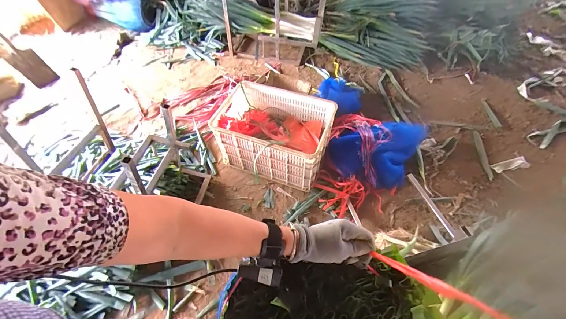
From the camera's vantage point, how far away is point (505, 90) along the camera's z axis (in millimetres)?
1804

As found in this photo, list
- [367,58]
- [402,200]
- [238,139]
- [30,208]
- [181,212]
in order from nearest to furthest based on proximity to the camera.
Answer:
1. [30,208]
2. [181,212]
3. [238,139]
4. [402,200]
5. [367,58]

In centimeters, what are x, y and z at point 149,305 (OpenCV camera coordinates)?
(-55.0, 60.3, 102.6)

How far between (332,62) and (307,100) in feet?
2.85

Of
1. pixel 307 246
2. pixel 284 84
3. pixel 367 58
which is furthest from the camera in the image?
pixel 367 58

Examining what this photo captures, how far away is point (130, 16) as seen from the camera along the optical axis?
211.7 centimetres

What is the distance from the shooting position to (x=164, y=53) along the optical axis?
2065 millimetres

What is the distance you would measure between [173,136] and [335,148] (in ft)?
2.73

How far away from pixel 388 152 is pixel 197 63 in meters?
1.53

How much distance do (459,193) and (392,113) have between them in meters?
0.63

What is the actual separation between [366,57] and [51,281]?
2282 mm

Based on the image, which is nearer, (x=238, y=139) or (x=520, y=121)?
(x=238, y=139)

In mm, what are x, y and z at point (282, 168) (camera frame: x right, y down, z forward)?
(-4, 45, 1202)

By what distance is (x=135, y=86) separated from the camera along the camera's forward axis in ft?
5.90

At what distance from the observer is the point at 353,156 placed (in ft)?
4.33

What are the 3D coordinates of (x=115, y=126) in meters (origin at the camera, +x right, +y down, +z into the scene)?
(-1.100, -0.218, 1.631)

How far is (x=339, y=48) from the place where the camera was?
2042mm

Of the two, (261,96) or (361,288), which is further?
(261,96)

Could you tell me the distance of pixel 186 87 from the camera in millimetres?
1816

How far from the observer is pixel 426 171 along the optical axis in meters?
1.39

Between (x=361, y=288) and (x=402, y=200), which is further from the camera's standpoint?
(x=402, y=200)

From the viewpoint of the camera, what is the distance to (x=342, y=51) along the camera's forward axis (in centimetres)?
201.7

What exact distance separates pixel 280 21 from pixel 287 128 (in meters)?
0.80
